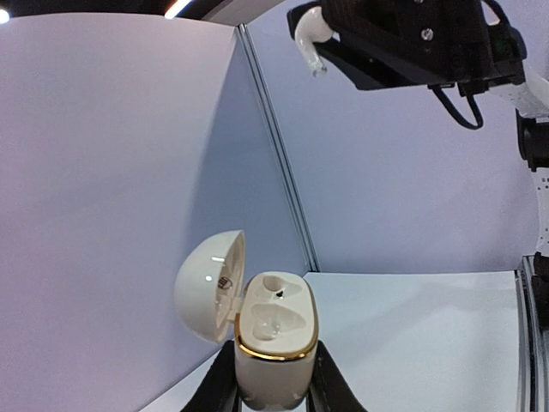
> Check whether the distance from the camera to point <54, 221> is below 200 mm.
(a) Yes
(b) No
b
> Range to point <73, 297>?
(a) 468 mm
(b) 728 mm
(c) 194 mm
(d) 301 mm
a
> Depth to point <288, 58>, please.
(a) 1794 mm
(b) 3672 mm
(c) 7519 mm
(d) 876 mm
d
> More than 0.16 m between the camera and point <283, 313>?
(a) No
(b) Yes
a
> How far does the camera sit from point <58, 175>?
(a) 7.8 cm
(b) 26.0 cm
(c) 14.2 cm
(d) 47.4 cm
d
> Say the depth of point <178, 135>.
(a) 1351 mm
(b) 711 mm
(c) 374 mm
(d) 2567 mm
b
